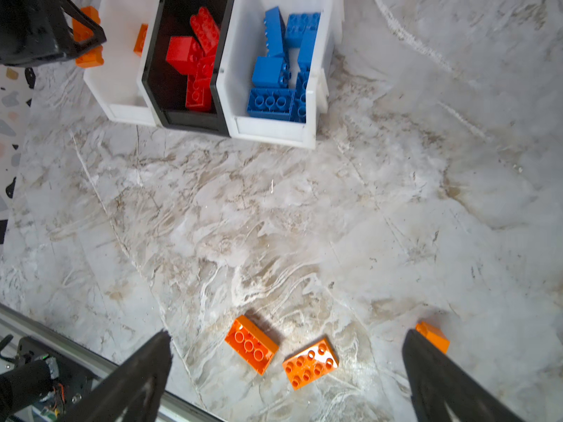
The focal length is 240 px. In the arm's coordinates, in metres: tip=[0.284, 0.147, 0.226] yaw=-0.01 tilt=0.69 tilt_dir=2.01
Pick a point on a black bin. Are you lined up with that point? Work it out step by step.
Black bin: pixel (192, 122)
Going straight down, the gripper lands at: (342, 276)
Gap right in the image ~ -0.196 m
Gap up in the image ~ 0.201 m
Image right, in the arm's axes = (cos(yaw), sin(yaw)) = (cos(-0.01), sin(-0.01)) = (1.000, -0.010)
Image up, in the arm's axes = (-sin(yaw), cos(yaw)) = (0.010, 1.000)
Move = gap right * image right + gap up * image up = -0.196 * (1.000, -0.010) + 0.201 * (0.010, 1.000) = (-0.194, 0.203) m
Target = tip + move = (0.284, 0.147) + (-0.194, 0.203) = (0.090, 0.350) m
Distance to move = sqrt((-0.194)**2 + 0.203**2) = 0.281 m
Lined up (within 0.02 m)? 0.281 >= 0.02, so no
